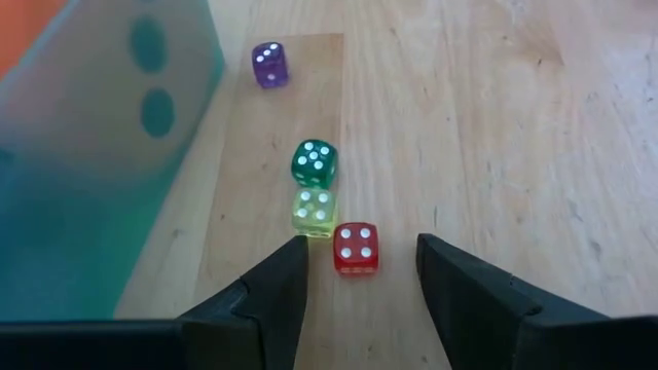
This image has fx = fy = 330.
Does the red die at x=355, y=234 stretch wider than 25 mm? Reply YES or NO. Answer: NO.
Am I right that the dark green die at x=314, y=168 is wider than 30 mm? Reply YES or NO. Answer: NO.
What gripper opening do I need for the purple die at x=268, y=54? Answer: 14 mm.
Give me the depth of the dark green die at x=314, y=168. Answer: 113 mm.
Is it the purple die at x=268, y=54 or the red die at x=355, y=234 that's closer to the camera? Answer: The red die.
